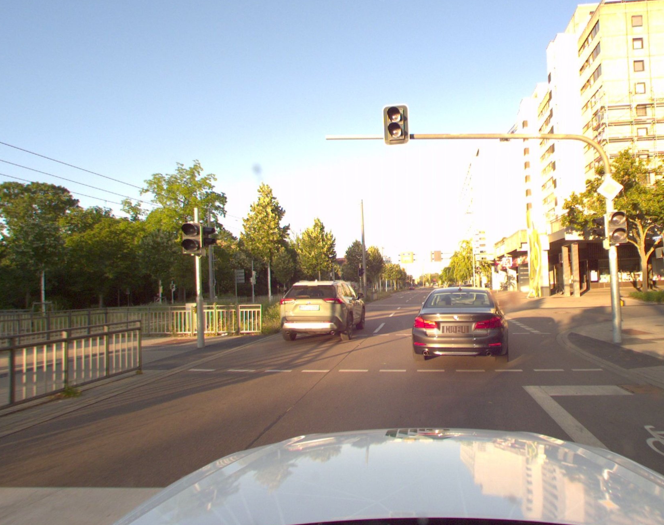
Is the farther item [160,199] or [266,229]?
[160,199]

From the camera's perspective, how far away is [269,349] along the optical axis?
9957 mm

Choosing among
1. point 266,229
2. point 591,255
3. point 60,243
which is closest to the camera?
point 266,229

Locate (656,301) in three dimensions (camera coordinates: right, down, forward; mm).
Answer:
(18666, 2161, 19303)

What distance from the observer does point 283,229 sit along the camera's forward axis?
21269 mm

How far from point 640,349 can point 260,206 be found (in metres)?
16.9

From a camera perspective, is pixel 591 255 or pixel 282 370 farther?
pixel 591 255

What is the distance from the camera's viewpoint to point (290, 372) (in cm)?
709

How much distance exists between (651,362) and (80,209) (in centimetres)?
9694

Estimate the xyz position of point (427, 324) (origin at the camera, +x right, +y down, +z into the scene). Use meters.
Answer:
(1.68, 1.06, 6.59)

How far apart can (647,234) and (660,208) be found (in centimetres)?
676

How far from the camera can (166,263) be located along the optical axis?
32345 millimetres

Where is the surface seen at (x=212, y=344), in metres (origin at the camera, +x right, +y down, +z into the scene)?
(-2.99, 2.15, 11.10)

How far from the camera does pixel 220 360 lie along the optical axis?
875cm

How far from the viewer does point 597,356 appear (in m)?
6.92

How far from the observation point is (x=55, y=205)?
8553cm

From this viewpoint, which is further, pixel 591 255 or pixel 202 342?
pixel 591 255

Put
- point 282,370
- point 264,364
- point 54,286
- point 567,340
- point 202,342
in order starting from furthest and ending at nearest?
point 54,286 → point 202,342 → point 567,340 → point 264,364 → point 282,370

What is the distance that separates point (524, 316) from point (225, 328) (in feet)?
38.7

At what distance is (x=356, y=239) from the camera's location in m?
46.2

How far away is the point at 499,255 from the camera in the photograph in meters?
49.7

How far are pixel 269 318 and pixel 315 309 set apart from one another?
6263 millimetres

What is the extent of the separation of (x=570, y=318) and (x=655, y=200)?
1371cm
